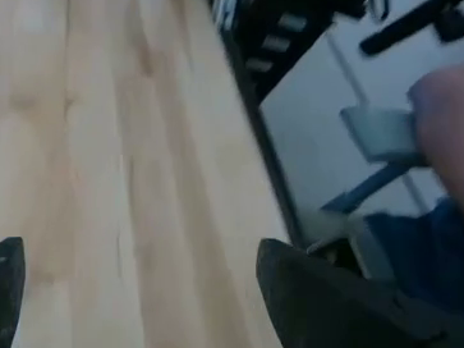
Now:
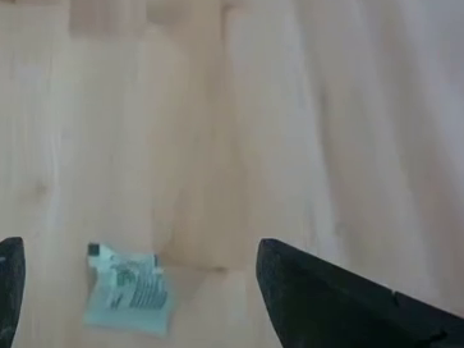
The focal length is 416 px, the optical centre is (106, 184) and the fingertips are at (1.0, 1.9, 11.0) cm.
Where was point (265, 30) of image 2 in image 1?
[94, 119]
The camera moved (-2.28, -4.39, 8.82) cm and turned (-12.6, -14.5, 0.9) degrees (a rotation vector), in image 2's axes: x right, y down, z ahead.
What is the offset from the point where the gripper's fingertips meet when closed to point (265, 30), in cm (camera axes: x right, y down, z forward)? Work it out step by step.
Same point in image 1: (94, 119)
Lens distortion: small
Without the rotation = (94, 119) rotated by (12.6, 14.5, -0.9) degrees = (202, 16)
Parallax in x = 202 - 265 = -63 px
Pixels from centre = 202 - 106 = 96 px
Depth = (focal length × move right - pixels from centre × move ahead) / parallax = (416 × (-2.28) - 96 × 8.82) / (-63) = (-948.48 - 846.72) / (-63) = -1795.2 / (-63) = 28.5 cm
Right of the camera = (x - centre x) × depth / focal length = (265 - 106) × 28.5 / 416 = 10.9 cm
Down from the camera = (y - centre y) × depth / focal length = (30 - 184) × 28.5 / 416 = -10.6 cm
Offset = (right, down, depth) - fingertips = (10.9, -10.6, 28.5) - (1.0, 1.9, 11.0) = (9.9, -12.5, 17.5) cm
Between the fingers? no
